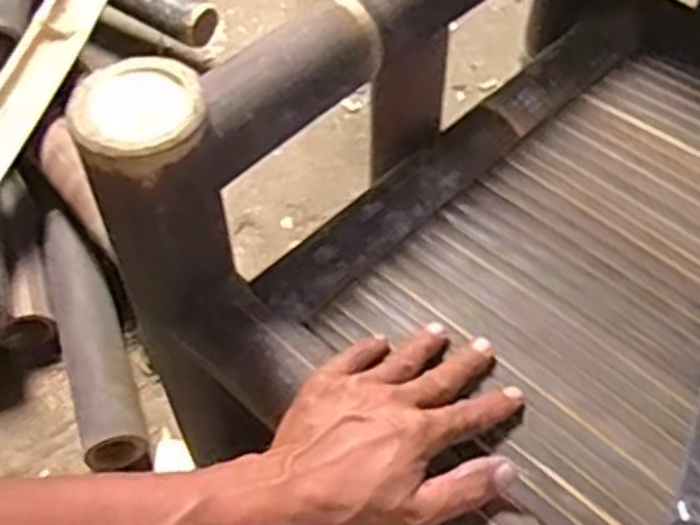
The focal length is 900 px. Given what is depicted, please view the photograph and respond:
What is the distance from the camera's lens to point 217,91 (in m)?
0.545

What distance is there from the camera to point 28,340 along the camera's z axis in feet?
3.199

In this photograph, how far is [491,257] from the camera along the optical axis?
64.9cm

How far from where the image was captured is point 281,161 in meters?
1.164

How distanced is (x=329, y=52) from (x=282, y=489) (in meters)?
0.278

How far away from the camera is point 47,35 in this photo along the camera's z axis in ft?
3.515

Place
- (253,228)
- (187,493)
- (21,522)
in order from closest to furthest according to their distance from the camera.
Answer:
(21,522), (187,493), (253,228)

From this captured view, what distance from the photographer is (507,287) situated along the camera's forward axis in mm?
639

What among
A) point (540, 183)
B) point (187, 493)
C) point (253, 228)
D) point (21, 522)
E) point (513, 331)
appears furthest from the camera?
point (253, 228)

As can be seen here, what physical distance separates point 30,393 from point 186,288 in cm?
41.9

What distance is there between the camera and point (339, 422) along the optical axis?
0.515 m

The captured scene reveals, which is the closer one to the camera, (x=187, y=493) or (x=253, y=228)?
(x=187, y=493)

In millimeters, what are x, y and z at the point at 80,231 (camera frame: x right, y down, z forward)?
(-307, -35, 1007)

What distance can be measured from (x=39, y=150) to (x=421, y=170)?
500 mm

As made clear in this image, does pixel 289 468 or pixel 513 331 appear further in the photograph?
pixel 513 331

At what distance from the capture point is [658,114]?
72.6cm

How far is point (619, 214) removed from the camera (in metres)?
0.678

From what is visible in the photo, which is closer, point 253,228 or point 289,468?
point 289,468

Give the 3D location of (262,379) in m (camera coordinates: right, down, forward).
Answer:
(-0.057, 0.076, 0.580)

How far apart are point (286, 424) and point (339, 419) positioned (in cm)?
3.5

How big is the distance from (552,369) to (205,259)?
0.804 ft

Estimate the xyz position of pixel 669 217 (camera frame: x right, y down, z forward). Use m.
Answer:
(0.235, -0.033, 0.676)

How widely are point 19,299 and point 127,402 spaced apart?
7.30 inches
